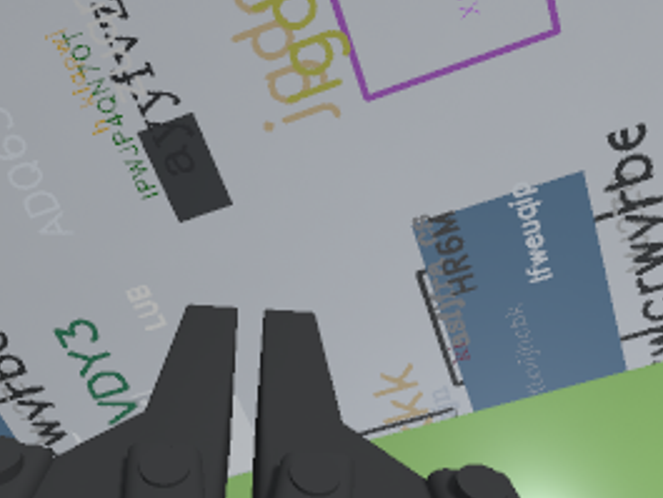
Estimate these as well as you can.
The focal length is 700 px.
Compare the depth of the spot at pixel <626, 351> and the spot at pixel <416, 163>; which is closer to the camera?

The spot at pixel <416, 163>

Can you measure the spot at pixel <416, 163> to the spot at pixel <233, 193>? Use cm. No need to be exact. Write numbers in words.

Four centimetres

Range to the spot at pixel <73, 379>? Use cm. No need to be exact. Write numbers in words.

Nineteen centimetres

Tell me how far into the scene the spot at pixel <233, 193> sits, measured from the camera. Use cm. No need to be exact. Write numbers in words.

Seventeen centimetres

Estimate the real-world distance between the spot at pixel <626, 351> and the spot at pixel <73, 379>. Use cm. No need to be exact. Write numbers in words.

Fifteen centimetres

